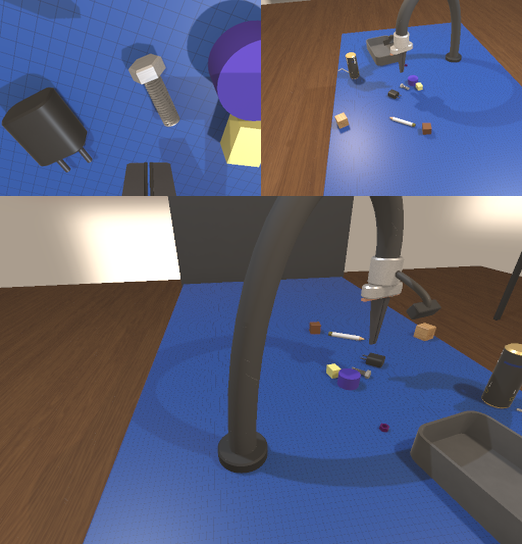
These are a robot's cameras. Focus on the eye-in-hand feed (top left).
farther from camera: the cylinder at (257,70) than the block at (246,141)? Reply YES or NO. NO
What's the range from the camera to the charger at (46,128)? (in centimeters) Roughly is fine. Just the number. 21
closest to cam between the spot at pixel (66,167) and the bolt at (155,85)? bolt at (155,85)
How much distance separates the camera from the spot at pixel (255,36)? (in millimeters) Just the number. 177
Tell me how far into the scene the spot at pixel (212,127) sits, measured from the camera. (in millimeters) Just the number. 237
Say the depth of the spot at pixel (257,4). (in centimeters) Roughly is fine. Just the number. 19
